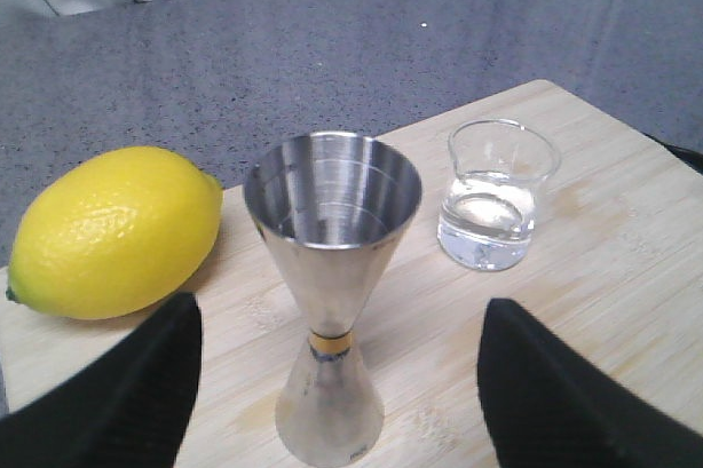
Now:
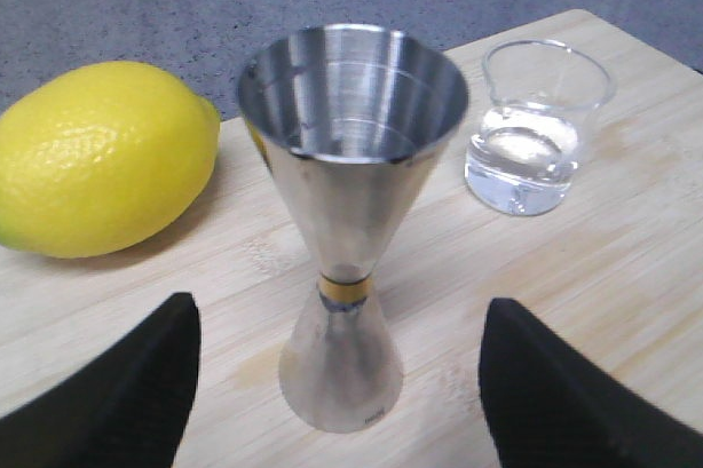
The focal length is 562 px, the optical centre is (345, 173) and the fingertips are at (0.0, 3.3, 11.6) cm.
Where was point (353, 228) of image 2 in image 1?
[335, 295]
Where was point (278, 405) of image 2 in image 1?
[275, 445]
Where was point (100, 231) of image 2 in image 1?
[121, 295]
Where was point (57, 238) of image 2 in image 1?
[84, 303]
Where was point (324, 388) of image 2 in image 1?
[315, 429]
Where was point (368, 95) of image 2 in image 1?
[347, 184]
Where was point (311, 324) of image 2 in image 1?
[303, 373]
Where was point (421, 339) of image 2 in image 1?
[399, 384]
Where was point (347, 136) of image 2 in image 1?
[331, 216]
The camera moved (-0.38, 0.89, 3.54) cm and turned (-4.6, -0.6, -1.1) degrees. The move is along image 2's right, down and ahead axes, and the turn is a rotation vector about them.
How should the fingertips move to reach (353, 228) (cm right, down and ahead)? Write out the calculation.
Same point in image 1: (335, 295)
Lens distortion: small
Without the rotation = (335, 295) rotated by (4.6, 0.6, 1.1) degrees = (339, 248)
Parallax in y = 248 - 228 = 20 px
Pixels from centre = 248 - 173 = 75 px
Depth = (focal length * move down - pixels from centre * move ahead) / parallax = (562 * 0.89 - 75 * 3.54) / 20 = (500.18 - 265.5) / 20 = 234.68 / 20 = 11.7 cm
Right of the camera = (x - centre x) * depth / focal length = (353 - 345) * 11.7 / 562 = 0.2 cm
Down from the camera = (y - centre y) * depth / focal length = (228 - 173) * 11.7 / 562 = 1.1 cm
From the fingertips = (right, down, depth) - fingertips = (0.2, 1.1, 11.7) - (0.0, 3.3, 11.6) = (0.2, -2.2, 0.1) cm
Would closing now pinch that exact spot? no
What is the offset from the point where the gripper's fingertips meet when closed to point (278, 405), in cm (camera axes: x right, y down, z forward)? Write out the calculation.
Same point in image 1: (275, 445)
Lens distortion: small
Without the rotation = (275, 445) rotated by (4.6, 0.6, 1.1) degrees = (279, 390)
Parallax in y = 390 - 405 = -15 px
Pixels from centre = 390 - 173 = 217 px
Depth = (focal length * move down - pixels from centre * move ahead) / parallax = (562 * 0.89 - 217 * 3.54) / (-15) = (500.18 - 768.18) / (-15) = -268 / (-15) = 17.9 cm
Right of the camera = (x - centre x) * depth / focal length = (278 - 345) * 17.9 / 562 = -2.1 cm
Down from the camera = (y - centre y) * depth / focal length = (405 - 173) * 17.9 / 562 = 7.4 cm
From the fingertips = (right, down, depth) - fingertips = (-2.1, 7.4, 17.9) - (0.0, 3.3, 11.6) = (-2.1, 4.1, 6.3) cm
Would closing now pinch that exact spot? no
